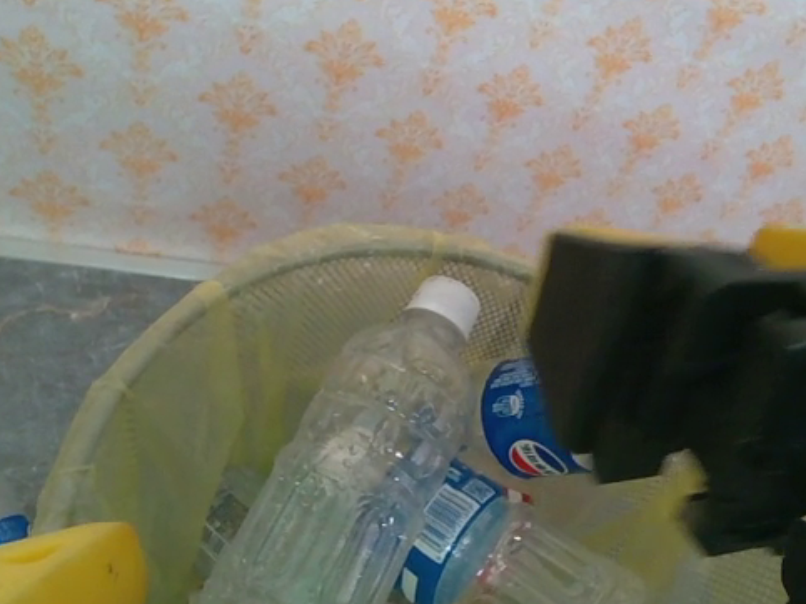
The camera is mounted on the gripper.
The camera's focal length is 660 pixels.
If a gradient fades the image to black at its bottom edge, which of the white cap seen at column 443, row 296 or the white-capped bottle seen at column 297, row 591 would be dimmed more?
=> The white-capped bottle
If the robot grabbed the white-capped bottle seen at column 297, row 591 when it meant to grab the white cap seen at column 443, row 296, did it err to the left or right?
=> Left
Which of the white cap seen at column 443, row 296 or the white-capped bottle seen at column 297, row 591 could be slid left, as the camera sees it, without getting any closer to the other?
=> The white-capped bottle
